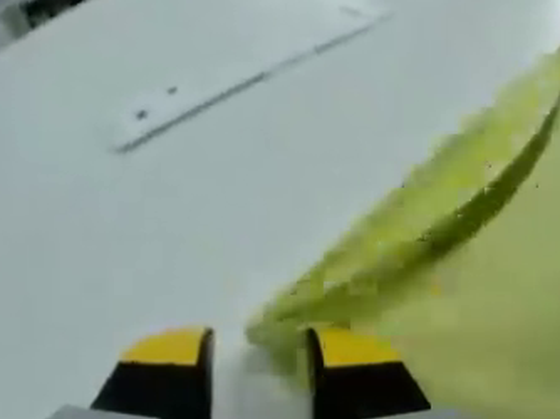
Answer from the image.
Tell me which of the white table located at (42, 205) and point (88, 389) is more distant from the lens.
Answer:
The white table located at (42, 205).
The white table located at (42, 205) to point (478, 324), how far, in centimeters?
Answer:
Approximately 26.7 cm.
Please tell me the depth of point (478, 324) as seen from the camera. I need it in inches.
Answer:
Approximately 4.9 in.
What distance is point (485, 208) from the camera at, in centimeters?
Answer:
Approximately 15.9 cm.
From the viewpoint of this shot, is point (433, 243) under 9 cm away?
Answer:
No.
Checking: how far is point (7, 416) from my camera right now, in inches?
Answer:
Approximately 4.7 in.
